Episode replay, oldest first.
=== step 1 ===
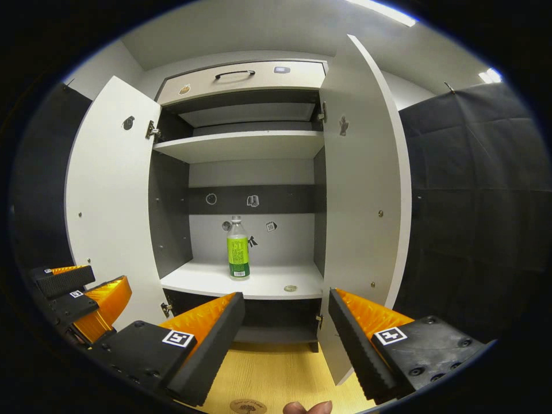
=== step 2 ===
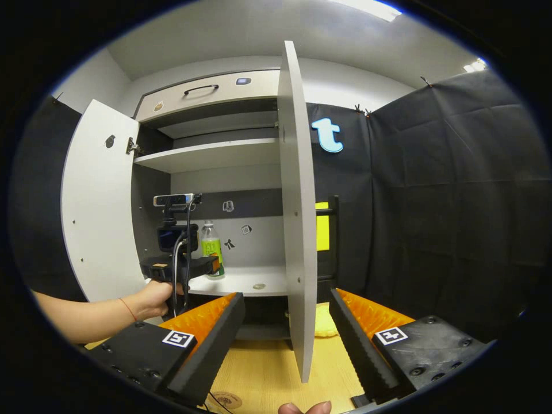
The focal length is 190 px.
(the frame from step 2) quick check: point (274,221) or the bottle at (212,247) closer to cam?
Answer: bottle at (212,247)
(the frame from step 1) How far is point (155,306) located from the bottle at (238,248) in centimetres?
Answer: 33.4
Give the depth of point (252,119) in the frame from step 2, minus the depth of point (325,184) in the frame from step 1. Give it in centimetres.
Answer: 14.7
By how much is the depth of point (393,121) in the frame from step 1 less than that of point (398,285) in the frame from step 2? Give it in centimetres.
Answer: 68.6
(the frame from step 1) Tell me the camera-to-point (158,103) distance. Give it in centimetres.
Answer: 38.8
